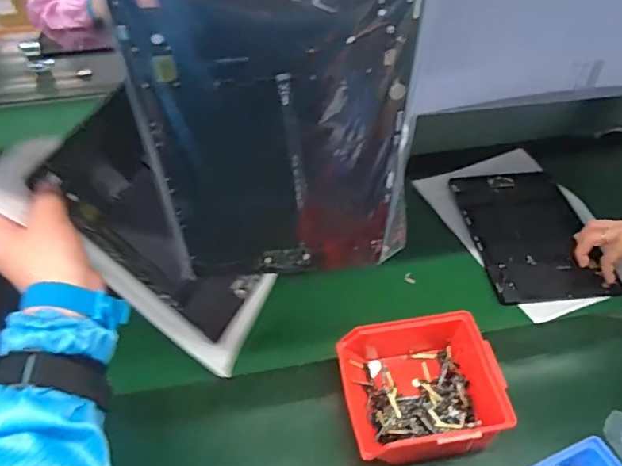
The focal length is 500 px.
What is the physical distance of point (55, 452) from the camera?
306 mm

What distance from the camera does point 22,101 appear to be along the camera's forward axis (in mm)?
1139

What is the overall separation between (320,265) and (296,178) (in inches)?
4.30

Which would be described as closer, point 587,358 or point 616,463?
point 616,463

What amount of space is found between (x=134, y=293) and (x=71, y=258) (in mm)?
93

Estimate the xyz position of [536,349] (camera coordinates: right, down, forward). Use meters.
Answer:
(0.249, 0.129, 0.542)

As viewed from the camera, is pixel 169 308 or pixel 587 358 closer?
pixel 169 308

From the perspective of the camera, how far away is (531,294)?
59.6cm

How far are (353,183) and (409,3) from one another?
12.3cm

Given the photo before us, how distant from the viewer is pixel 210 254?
40.4 cm

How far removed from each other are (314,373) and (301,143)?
27.8 centimetres

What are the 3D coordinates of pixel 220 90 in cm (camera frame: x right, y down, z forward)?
(-5.1, -8.0, 29.5)

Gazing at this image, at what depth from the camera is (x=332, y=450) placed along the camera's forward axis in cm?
45.6

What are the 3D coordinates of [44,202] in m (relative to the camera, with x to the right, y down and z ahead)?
(-0.207, -0.022, 0.399)

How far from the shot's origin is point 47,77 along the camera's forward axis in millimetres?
1055

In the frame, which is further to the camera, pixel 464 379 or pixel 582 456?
pixel 464 379

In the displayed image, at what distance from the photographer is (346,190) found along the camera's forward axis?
1.176ft

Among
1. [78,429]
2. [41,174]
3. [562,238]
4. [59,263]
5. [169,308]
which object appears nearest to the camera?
[78,429]

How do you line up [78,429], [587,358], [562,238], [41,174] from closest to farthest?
1. [78,429]
2. [41,174]
3. [587,358]
4. [562,238]

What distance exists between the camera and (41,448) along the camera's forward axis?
301 millimetres

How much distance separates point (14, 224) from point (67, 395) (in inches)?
5.35

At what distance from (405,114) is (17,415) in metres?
0.300

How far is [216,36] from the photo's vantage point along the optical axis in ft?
0.897
